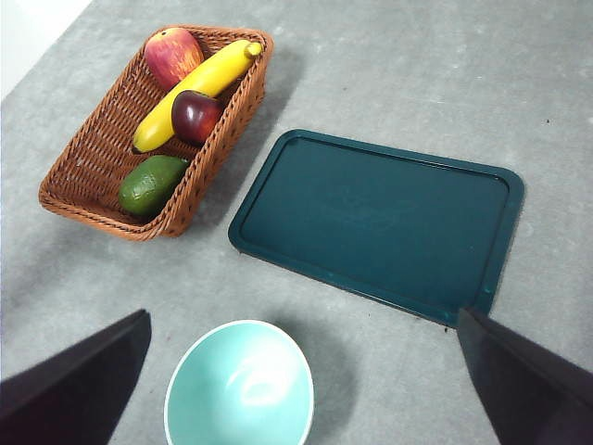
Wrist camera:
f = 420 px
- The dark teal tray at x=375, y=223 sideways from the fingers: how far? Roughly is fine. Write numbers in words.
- three inches to the right
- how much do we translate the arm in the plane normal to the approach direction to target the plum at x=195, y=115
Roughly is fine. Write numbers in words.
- five inches to the left, one inch up
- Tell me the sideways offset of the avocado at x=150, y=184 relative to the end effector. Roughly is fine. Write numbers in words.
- six inches to the left
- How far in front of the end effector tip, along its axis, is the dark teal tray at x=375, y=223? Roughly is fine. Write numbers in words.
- eleven inches
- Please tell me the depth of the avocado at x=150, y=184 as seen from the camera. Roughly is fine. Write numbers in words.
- seventeen inches
